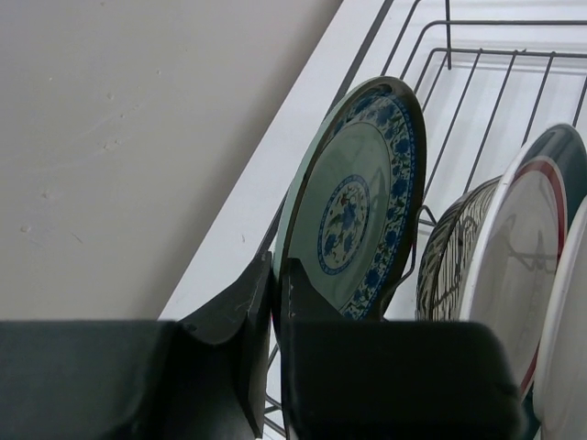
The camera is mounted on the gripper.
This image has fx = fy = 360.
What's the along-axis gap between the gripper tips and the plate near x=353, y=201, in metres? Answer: 0.051 m
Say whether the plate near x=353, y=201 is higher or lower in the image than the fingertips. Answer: Higher
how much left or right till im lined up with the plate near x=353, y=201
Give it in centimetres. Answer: Right by 3.8 cm
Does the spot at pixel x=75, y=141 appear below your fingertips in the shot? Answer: No
